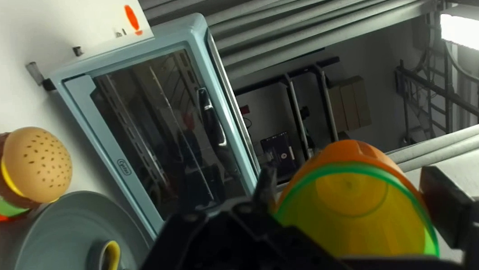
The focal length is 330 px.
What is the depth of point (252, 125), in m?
2.75
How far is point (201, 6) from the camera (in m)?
1.56
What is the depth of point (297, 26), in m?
1.83
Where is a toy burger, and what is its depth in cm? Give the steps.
Location: (32, 159)
Edges: (32, 127), (32, 209)
Size in pixels = 209 − 127 = 82 px
True size ≈ 6.7 cm
Depth = focal length × true size ÷ size in pixels = 330 × 6.7 ÷ 82 = 27.0 cm
